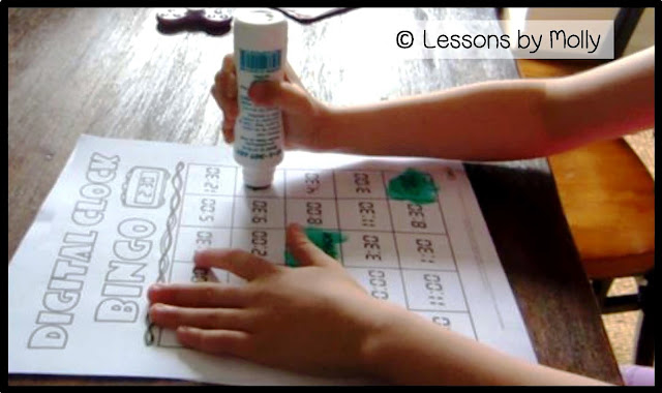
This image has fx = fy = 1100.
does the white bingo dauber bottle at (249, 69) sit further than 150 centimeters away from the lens No
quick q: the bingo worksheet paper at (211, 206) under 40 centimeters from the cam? No
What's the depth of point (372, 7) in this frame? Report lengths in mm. It's 988 millimeters away.
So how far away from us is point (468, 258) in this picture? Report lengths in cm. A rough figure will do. It's roughly 67 centimeters from the lens.
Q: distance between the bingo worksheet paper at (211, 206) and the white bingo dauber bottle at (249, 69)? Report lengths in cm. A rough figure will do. approx 9 centimeters
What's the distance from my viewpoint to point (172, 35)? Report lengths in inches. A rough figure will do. About 36 inches.
